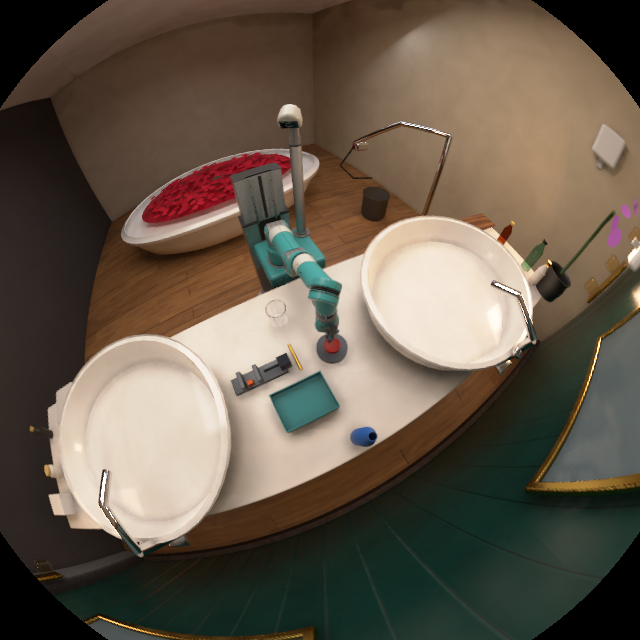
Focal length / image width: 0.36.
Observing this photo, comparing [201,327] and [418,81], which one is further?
[418,81]

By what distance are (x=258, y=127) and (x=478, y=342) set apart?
15.350 feet

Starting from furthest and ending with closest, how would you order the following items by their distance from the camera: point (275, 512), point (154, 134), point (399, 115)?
point (154, 134) → point (399, 115) → point (275, 512)

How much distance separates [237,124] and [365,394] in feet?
15.10

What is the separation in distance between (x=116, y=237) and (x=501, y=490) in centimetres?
493.9

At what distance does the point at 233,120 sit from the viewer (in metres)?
2.79

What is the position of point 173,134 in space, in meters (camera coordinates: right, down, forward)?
(-2.472, -3.130, 2.439)

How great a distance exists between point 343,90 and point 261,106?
150.5 centimetres

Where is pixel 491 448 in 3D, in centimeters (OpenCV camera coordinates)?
(84.3, 63.1, 79.1)

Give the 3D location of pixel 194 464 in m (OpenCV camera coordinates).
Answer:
(-0.419, 0.483, 0.588)

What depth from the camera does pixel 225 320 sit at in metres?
0.87

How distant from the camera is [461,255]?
3.418ft

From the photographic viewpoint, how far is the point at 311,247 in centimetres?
114.2

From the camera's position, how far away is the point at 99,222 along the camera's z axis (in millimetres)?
2450

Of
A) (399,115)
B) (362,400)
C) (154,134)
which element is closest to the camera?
(362,400)

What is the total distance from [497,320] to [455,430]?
96.0 cm

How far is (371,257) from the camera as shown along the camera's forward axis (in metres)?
0.87

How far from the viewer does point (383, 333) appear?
75.1 cm

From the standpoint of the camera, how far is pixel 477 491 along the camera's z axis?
0.56m

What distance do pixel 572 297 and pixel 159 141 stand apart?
5796 millimetres

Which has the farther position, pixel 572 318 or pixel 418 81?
pixel 418 81

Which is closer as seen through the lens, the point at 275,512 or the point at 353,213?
the point at 275,512

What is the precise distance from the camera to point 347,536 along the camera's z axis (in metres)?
0.76
